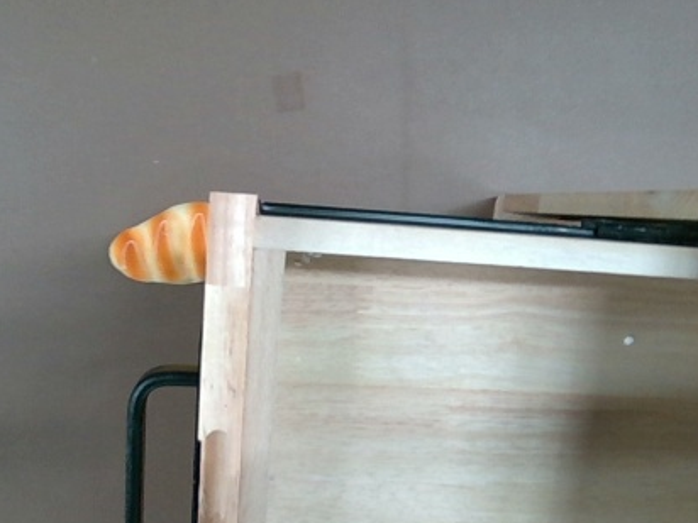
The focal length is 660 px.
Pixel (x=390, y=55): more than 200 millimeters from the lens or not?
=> yes
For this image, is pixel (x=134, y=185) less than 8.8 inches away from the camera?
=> no
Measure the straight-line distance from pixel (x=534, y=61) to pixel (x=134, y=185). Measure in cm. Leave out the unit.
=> 33.9
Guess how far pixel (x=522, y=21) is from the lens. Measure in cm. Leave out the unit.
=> 56.3
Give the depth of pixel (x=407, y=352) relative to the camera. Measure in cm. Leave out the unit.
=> 35.2
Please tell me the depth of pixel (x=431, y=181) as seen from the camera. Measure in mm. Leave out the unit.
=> 562
